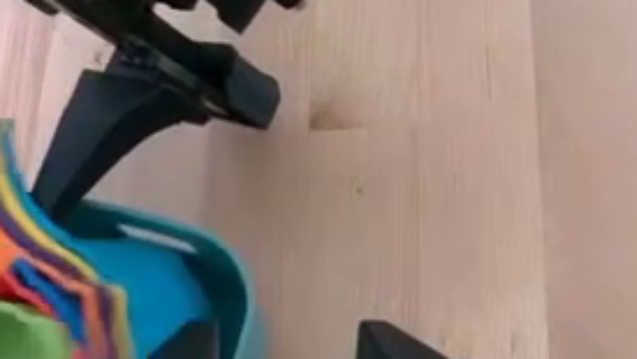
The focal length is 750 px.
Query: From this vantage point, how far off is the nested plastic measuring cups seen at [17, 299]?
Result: 26.1 centimeters.
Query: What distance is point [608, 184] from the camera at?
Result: 31.8 centimeters from the camera.
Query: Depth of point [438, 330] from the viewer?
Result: I'd say 30.7 centimeters.
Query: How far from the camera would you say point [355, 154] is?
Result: I'd say 34.0 centimeters.
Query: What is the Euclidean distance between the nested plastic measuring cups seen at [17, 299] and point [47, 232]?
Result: 2.7 centimeters
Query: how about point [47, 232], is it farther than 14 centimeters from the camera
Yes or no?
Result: Yes
